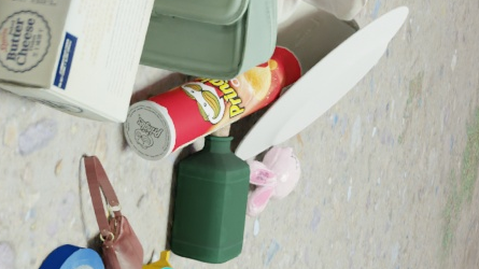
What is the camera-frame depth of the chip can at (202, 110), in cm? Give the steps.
Edges: (125, 141), (297, 58)
Actual size parallel to the image plane ≈ 17.5 cm
Size in pixels = sqrt((297 - 125)^2 + (141 - 58)^2) = 191 px
Focal length ≈ 990 px
Distance from the camera = focal length * actual size / size in pixels = 990 * 17.5 / 191 = 90.7 cm
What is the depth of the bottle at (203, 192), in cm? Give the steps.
Edges: (215, 135), (202, 262)
Actual size parallel to the image plane ≈ 12.3 cm
Size in pixels = sqrt((215 - 202)^2 + (262 - 135)^2) = 128 px
Distance from the camera = focal length * actual size / size in pixels = 990 * 12.3 / 128 = 95.1 cm
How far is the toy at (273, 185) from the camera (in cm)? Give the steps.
Edges: (291, 147), (248, 215)
Actual size parallel to the image plane ≈ 9.0 cm
Size in pixels = sqrt((291 - 248)^2 + (215 - 147)^2) = 80 px
Distance from the camera = focal length * actual size / size in pixels = 990 * 9.0 / 80 = 111.4 cm
